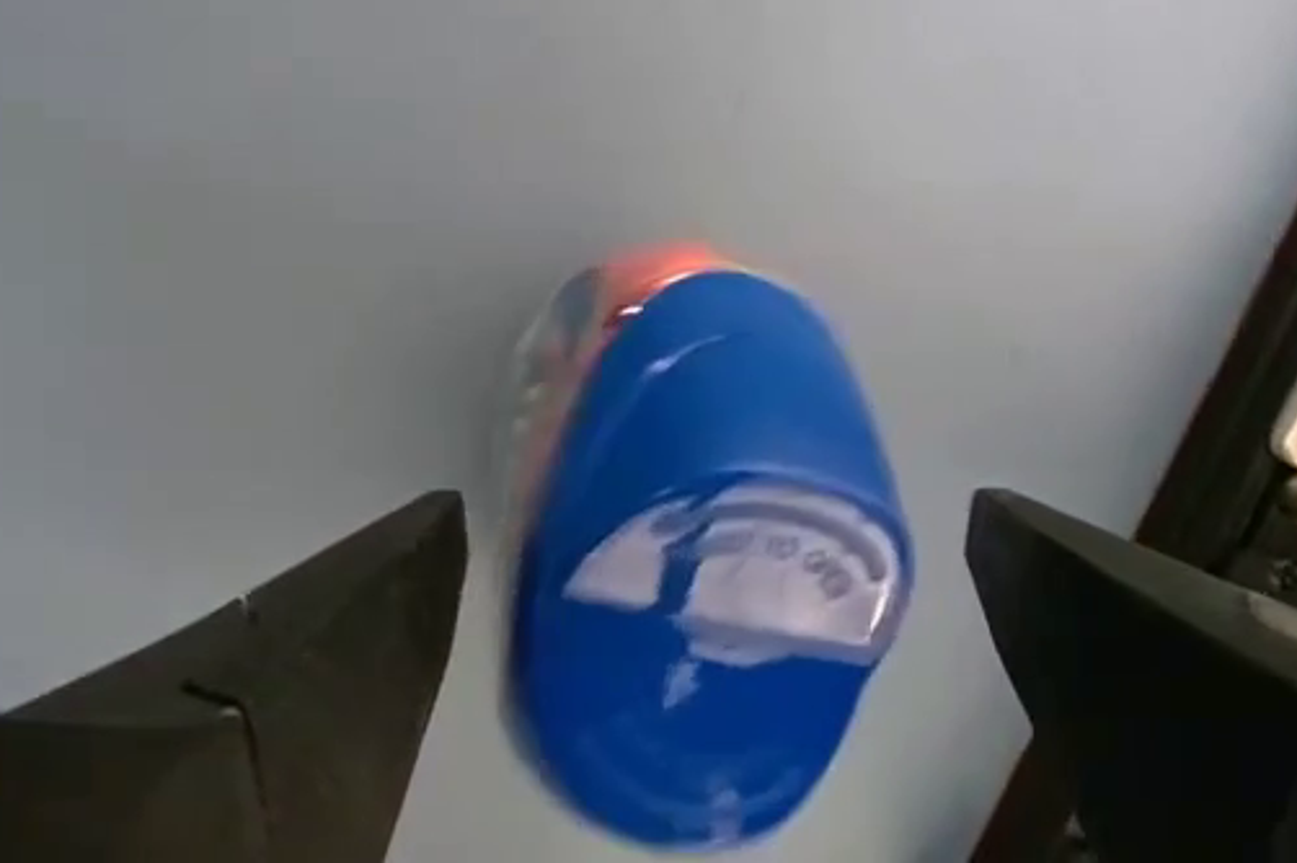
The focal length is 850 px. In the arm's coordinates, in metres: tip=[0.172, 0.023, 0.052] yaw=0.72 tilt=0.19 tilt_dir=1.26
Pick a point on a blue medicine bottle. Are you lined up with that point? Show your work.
Blue medicine bottle: pixel (704, 554)
Going straight down, the gripper lands at: (740, 540)
Gap right in the picture ≈ -0.010 m
Gap up in the picture ≈ 0.010 m
Picture right, in the arm's axes = (cos(yaw), sin(yaw)) = (cos(0.72), sin(0.72)) = (0.752, 0.659)
Picture up, in the arm's axes = (-sin(yaw), cos(yaw)) = (-0.659, 0.752)
Move = gap right · picture right + gap up · picture up = -0.010 · (0.752, 0.659) + 0.010 · (-0.659, 0.752) = (-0.014, 0.001) m
Goal = tip + move = (0.172, 0.023) + (-0.014, 0.001) = (0.158, 0.024) m
Length of the move = √((-0.014)² + 0.001²) = 0.014 m
Lined up (within 0.02 m)? 0.014 < 0.02, so yes
